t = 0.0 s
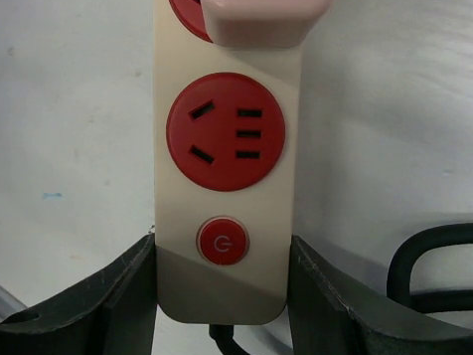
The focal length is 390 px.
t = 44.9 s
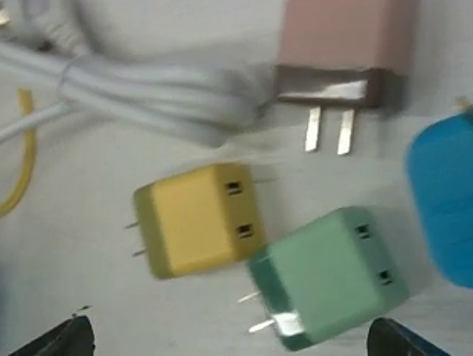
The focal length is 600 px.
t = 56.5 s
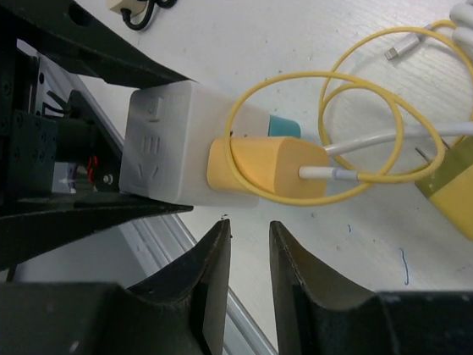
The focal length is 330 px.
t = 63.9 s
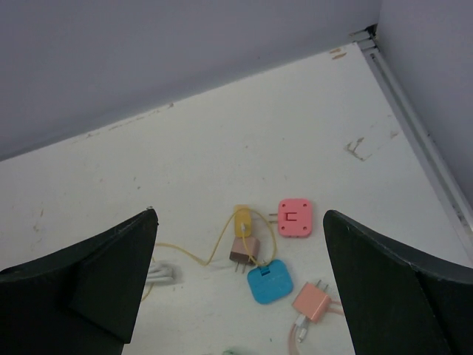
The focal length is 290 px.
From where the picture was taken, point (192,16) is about 57 cm away.
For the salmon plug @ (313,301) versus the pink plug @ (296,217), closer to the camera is the salmon plug.
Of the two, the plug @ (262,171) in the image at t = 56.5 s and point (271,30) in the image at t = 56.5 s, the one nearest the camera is the plug @ (262,171) in the image at t = 56.5 s.
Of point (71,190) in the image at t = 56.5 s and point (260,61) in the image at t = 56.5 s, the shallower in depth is point (260,61) in the image at t = 56.5 s.
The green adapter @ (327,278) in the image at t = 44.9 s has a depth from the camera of 21 cm.
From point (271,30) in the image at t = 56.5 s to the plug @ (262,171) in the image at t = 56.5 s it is 20 cm.
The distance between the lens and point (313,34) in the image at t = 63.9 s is 65 cm.
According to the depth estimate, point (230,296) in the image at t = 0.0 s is 14 cm from the camera.
